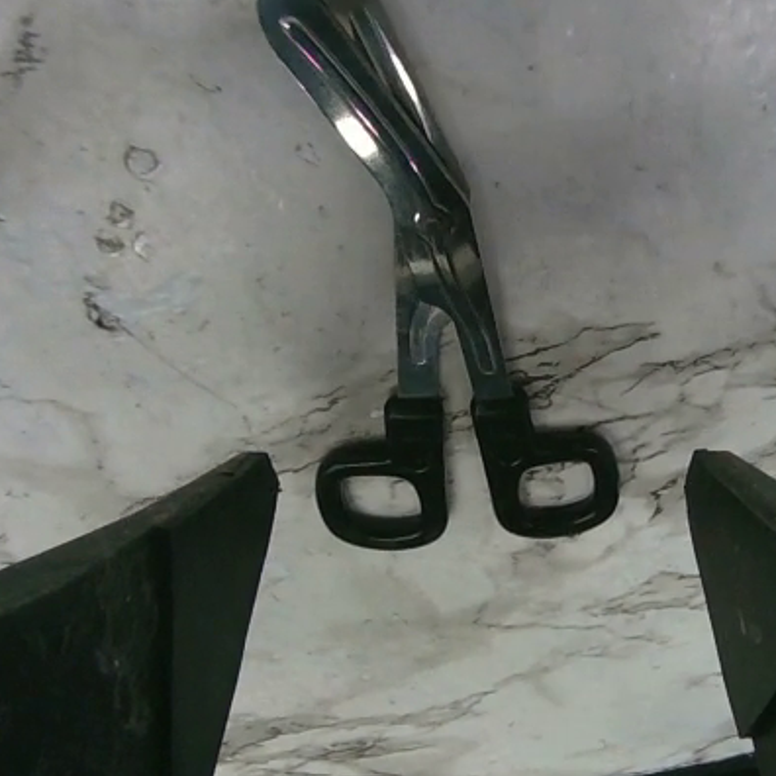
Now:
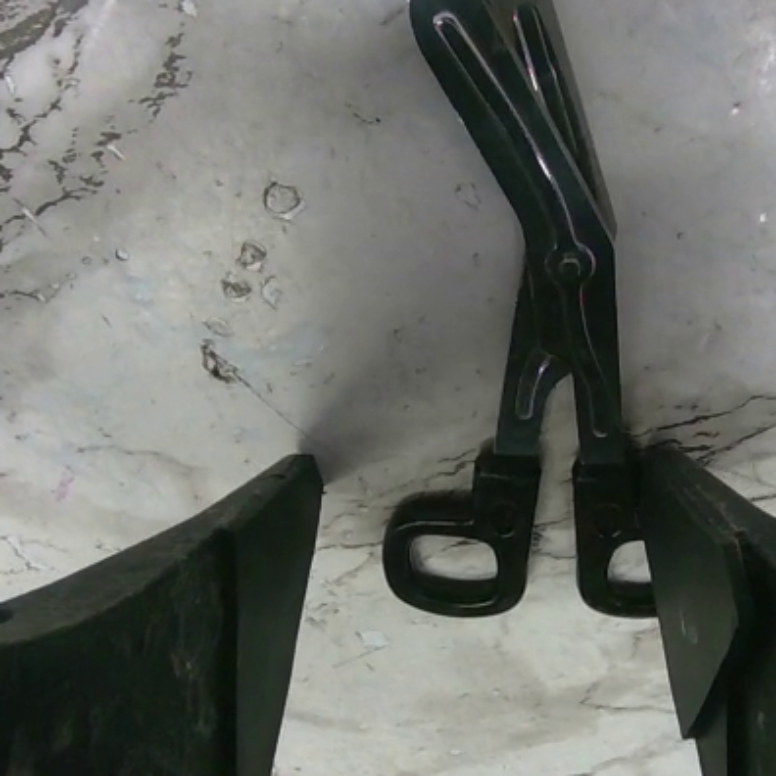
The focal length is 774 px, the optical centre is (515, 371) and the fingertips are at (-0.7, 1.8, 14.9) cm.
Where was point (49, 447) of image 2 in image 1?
out of view
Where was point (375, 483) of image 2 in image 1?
[258, 420]
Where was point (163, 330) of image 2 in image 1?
[46, 285]
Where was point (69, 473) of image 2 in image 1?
out of view
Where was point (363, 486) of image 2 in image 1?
[247, 425]
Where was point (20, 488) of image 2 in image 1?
out of view
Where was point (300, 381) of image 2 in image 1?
[178, 328]
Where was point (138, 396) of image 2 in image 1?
[30, 348]
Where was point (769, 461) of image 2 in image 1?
[607, 387]
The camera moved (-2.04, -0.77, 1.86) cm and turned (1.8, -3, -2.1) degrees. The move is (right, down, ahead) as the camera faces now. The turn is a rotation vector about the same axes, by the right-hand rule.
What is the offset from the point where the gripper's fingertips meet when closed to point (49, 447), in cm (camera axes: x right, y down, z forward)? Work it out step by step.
In image 1: out of view, so can't triangulate
Estimated depth ≈ 15.0 cm
Right of the camera = (x - centre x) × depth / focal length = (49 - 515) × 15.0 / 774 = -9.0 cm
Down from the camera = (y - centre y) × depth / focal length = (447 - 371) × 15.0 / 774 = 1.5 cm
Offset = (right, down, depth) - fingertips = (-9.0, 1.5, 15.0) - (-0.7, 1.8, 14.9) = (-8.3, -0.3, 0.1) cm
Is that point where the fingertips would close? no
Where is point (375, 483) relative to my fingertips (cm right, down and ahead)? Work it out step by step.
In image 1: (258, 420)
Lens distortion: small
Without the rotation = (258, 420) rotated by (-1.8, 3, 2.1) degrees = (300, 435)
Shift in x = 300 - 375 = -75 px
Pixels from centre = 300 - 515 = -215 px
Depth = (focal length × move right - pixels from centre × move ahead) / shift = (774 × (-2.04) - (-215) × 1.86) / (-75) = (-1578.96 - (-399.9)) / (-75) = -1179.06 / (-75) = 15.7 cm
Right of the camera = (x - centre x) × depth / focal length = (375 - 515) × 15.7 / 774 = -2.8 cm
Down from the camera = (y - centre y) × depth / focal length = (483 - 371) × 15.7 / 774 = 2.3 cm
Offset = (right, down, depth) - fingertips = (-2.8, 2.3, 15.7) - (-0.7, 1.8, 14.9) = (-2.1, 0.5, 0.8) cm
Is that point where the fingertips would close? maybe
